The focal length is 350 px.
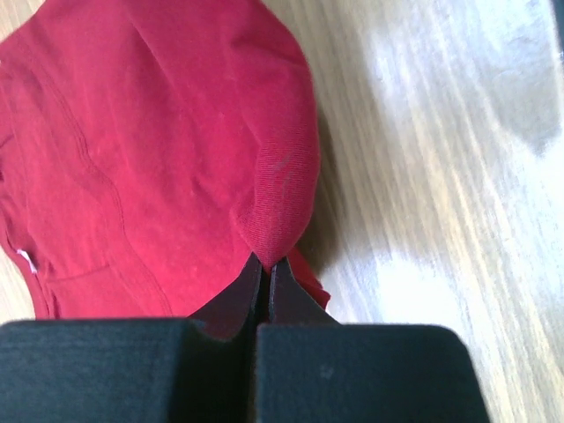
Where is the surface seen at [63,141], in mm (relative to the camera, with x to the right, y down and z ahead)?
(-173, -58, 268)

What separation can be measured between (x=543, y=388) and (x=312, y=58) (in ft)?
0.697

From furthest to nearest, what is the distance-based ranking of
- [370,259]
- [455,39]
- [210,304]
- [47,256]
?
1. [47,256]
2. [370,259]
3. [455,39]
4. [210,304]

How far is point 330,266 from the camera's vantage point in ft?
0.695

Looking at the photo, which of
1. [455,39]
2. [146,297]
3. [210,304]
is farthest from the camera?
[146,297]

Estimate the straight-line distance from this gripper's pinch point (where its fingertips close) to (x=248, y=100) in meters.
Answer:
0.080

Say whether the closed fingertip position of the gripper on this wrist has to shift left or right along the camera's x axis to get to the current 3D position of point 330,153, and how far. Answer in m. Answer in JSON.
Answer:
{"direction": "right", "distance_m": 0.033}

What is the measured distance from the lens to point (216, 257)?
0.742 ft

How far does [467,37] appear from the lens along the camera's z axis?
0.158m

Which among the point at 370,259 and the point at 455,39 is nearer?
the point at 455,39

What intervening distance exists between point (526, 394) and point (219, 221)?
0.196 m

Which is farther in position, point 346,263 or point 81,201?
point 81,201

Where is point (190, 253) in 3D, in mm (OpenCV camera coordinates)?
(-63, 25, 233)

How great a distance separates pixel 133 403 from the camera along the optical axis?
1.16 inches

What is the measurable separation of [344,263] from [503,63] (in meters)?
0.129

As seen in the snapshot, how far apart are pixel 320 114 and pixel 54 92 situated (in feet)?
0.688

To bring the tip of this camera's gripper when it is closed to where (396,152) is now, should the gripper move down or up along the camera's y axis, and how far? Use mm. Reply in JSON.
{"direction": "up", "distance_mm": 52}

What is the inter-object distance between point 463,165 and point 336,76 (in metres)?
0.081

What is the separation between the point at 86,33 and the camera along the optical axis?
0.750 feet

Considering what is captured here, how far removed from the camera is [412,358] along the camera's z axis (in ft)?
0.103

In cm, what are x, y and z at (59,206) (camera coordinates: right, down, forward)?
(-19.1, -0.8, 29.1)

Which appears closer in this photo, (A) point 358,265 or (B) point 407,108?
(B) point 407,108

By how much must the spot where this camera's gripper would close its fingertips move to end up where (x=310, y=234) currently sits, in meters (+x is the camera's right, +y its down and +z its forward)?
(0.023, -0.007, 0.064)

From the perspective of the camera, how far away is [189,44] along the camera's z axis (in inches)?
7.63

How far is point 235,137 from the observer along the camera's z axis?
19.9 cm

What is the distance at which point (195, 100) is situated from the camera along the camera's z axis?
8.06 inches

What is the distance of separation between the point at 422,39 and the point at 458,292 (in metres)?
0.131
